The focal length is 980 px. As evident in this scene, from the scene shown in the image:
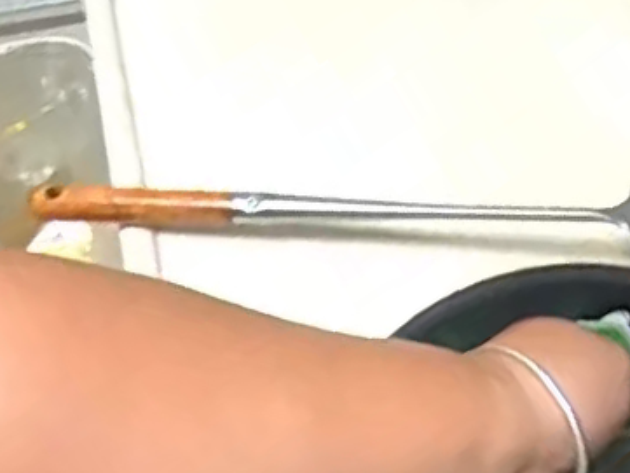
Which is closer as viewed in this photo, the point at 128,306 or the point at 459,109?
the point at 128,306

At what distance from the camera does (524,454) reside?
32.8 centimetres

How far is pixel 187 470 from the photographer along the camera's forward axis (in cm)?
27.7

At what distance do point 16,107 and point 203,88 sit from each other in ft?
0.82

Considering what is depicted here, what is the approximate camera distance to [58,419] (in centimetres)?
26.3

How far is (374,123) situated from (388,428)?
18.93 inches

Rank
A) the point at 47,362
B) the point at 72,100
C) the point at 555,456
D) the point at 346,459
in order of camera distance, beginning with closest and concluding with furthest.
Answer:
1. the point at 47,362
2. the point at 346,459
3. the point at 555,456
4. the point at 72,100

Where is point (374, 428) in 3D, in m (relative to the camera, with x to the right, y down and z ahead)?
(0.018, 0.058, 0.301)

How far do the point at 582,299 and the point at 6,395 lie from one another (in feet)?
0.80

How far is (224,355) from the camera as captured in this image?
0.939 feet

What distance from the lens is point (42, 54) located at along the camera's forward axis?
87.6cm

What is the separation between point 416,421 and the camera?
30.6 cm

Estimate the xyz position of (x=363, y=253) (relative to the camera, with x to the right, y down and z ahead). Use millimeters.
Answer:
(35, 12, 706)

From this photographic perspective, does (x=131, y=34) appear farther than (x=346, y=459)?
Yes

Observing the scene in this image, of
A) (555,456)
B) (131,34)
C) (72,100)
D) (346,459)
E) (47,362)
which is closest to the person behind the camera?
(47,362)

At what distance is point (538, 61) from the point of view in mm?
747

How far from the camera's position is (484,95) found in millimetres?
755

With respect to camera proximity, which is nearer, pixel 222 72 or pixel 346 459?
pixel 346 459

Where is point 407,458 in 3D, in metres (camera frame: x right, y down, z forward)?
(0.029, 0.068, 0.305)

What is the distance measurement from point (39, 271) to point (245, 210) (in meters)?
0.30

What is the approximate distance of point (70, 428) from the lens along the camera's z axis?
0.867ft

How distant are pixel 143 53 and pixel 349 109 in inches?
6.31

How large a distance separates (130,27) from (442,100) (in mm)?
241
